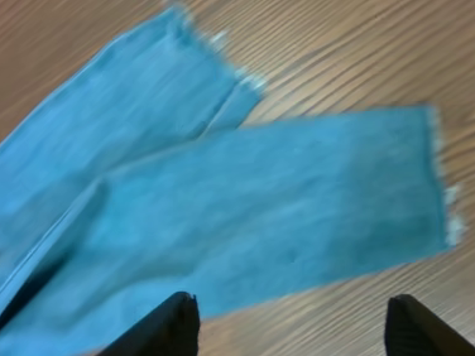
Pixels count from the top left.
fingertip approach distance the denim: 257 millimeters.
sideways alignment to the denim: 145 millimeters to the left.
